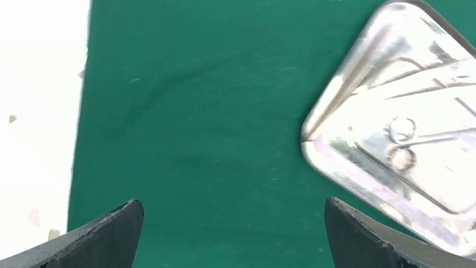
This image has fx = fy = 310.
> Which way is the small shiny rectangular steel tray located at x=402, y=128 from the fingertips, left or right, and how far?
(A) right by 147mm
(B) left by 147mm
A
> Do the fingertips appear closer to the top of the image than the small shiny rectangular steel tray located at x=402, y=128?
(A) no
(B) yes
A
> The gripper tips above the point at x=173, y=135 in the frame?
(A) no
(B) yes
A
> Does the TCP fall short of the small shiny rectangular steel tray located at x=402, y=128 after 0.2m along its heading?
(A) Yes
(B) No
B
